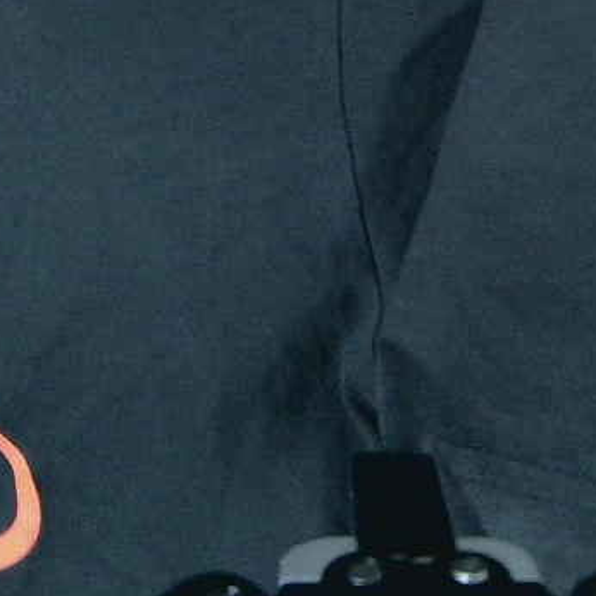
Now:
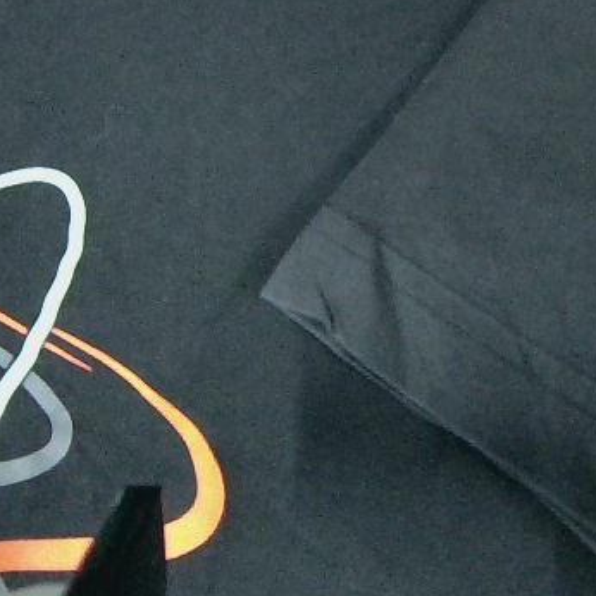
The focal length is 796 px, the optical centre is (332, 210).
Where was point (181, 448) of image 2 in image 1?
[7, 473]
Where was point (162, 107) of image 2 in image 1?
[4, 161]
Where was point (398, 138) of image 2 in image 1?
[205, 201]
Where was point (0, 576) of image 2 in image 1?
out of view
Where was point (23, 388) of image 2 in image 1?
out of view
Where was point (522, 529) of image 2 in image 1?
hidden
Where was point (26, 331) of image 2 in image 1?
out of view
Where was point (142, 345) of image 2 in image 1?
out of view
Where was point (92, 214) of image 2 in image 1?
out of view
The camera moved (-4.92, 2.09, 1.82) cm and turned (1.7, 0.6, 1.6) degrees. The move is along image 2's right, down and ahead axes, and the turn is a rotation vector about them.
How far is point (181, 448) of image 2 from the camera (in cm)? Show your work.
Match in image 1: (7, 473)
Lens distortion: small
Without the rotation = (7, 473) rotated by (-1.7, -0.6, -1.6) degrees = (2, 510)
Parallax in x = 2 − 181 = -179 px
Pixels from centre = 2 − 332 = -330 px
Depth = (focal length × move right − pixels from centre × move ahead) ÷ parallax = (796 × (-4.92) − (-330) × 1.82) ÷ (-179) = (-3916.32 − (-600.6)) ÷ (-179) = -3315.72 ÷ (-179) = 18.5 cm
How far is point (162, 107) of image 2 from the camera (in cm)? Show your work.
Match in image 1: (4, 161)
Lens distortion: small
Without the rotation = (4, 161) rotated by (-1.7, -0.6, -1.6) degrees = (-6, 194)
Parallax in x = -6 − 162 = -168 px
Pixels from centre = -6 − 332 = -338 px
Depth = (focal length × move right − pixels from centre × move ahead) ÷ parallax = (796 × (-4.92) − (-338) × 1.82) ÷ (-168) = (-3916.32 − (-615.16)) ÷ (-168) = -3301.16 ÷ (-168) = 19.6 cm
